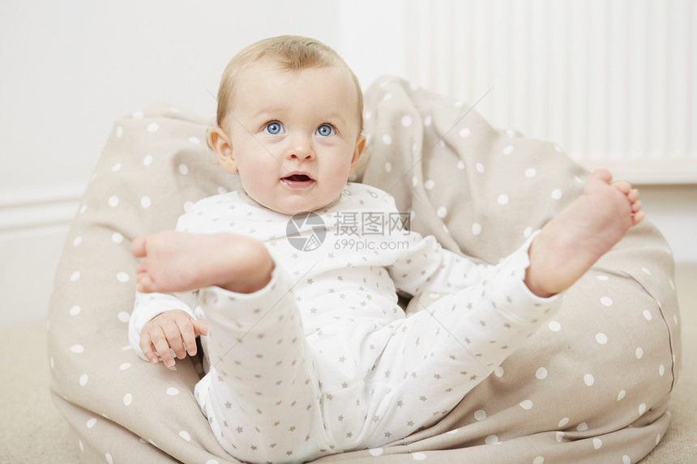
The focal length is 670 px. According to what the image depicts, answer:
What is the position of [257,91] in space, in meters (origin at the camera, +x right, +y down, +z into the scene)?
(-0.12, -0.18, 0.86)

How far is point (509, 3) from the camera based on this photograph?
181cm

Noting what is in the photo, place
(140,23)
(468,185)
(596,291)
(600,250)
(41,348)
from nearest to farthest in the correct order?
1. (600,250)
2. (596,291)
3. (468,185)
4. (41,348)
5. (140,23)

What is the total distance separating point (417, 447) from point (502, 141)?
1.95 feet

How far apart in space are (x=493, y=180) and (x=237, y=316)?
25.4 inches

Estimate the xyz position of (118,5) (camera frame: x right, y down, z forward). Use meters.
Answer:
(-0.55, -0.54, 1.61)

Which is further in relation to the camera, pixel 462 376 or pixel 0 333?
pixel 0 333

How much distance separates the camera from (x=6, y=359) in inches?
51.0

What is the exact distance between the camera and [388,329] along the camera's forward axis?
2.61 feet

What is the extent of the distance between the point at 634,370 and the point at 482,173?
1.34ft

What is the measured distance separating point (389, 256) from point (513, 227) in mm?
242

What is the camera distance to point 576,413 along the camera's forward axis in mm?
770

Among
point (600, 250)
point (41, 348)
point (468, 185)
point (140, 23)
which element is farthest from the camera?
point (140, 23)

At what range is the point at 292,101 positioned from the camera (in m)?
0.85

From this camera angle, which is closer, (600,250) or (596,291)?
(600,250)

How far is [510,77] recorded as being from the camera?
72.8 inches

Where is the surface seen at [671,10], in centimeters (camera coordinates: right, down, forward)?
(84, -58, 176)

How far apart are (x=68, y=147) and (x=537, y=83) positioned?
1.23 metres

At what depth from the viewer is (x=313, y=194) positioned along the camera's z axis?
877mm

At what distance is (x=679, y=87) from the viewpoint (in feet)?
5.90

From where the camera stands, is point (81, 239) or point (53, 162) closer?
point (81, 239)

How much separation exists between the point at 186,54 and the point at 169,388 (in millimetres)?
1131

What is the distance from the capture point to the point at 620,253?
963 millimetres
